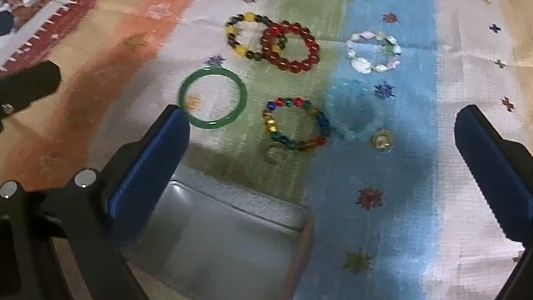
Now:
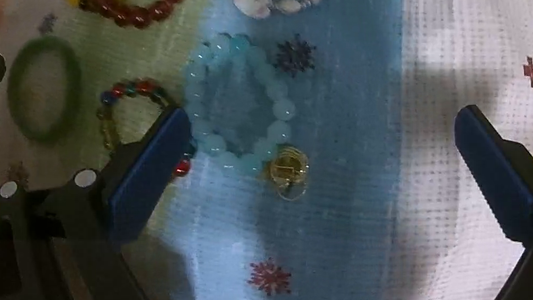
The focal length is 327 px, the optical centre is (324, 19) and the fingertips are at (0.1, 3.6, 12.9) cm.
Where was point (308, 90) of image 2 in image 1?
[391, 106]
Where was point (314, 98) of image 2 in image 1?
[394, 110]
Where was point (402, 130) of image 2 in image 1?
[438, 126]
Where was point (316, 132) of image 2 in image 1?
[395, 124]
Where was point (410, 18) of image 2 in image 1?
[440, 77]
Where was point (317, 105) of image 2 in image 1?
[396, 112]
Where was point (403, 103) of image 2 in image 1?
[438, 114]
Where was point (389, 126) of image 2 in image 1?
[432, 124]
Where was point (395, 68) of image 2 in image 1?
[433, 99]
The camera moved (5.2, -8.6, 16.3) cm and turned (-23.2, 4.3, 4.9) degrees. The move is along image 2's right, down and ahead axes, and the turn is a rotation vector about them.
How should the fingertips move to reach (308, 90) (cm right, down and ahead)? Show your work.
Match in image 1: (391, 106)
Lens distortion: small
With the camera's turn undone = (391, 106) rotated by (23.2, -4.3, -4.9) degrees = (366, -34)
Disparity in y = -34 - 90 = -124 px
Pixels from centre = -34 - 19 = -53 px
Depth = (focal length * move down - pixels from centre * move ahead) / disparity = (327 * (-8.6) - (-53) * 16.3) / (-124) = (-2812.2 - (-863.9)) / (-124) = -1948.3 / (-124) = 15.7 cm
Right of the camera = (x - centre x) * depth / focal length = (308 - 324) * 15.7 / 327 = -0.8 cm
Down from the camera = (y - centre y) * depth / focal length = (90 - 19) * 15.7 / 327 = 3.4 cm
From the fingertips = (right, down, depth) - fingertips = (-0.8, 3.4, 15.7) - (0.1, 3.6, 12.9) = (-0.9, -0.2, 2.8) cm
Between the fingers? no
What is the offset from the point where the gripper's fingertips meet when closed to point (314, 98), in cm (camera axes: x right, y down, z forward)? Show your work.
Match in image 1: (394, 110)
Lens distortion: small
With the camera's turn undone = (394, 110) rotated by (23.2, -4.3, -4.9) degrees = (369, -30)
Disparity in y = -30 - 98 = -128 px
Pixels from centre = -30 - 19 = -49 px
Depth = (focal length * move down - pixels from centre * move ahead) / disparity = (327 * (-8.6) - (-49) * 16.3) / (-128) = (-2812.2 - (-798.7)) / (-128) = -2013.5 / (-128) = 15.7 cm
Right of the camera = (x - centre x) * depth / focal length = (314 - 324) * 15.7 / 327 = -0.5 cm
Down from the camera = (y - centre y) * depth / focal length = (98 - 19) * 15.7 / 327 = 3.8 cm
From the fingertips = (right, down, depth) - fingertips = (-0.5, 3.8, 15.7) - (0.1, 3.6, 12.9) = (-0.6, 0.2, 2.8) cm
Between the fingers? no
